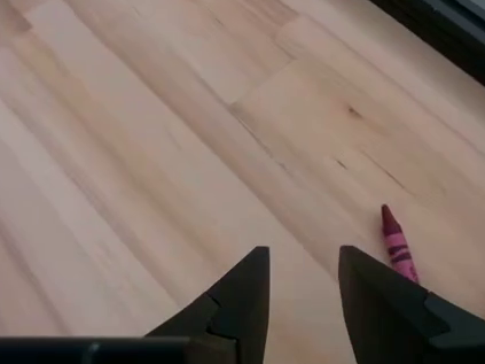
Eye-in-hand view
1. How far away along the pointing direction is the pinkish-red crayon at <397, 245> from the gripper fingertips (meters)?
0.047
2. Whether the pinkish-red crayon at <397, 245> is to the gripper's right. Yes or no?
yes
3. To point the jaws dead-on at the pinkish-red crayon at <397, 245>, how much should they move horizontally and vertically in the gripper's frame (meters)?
right by 0.043, down by 0.021
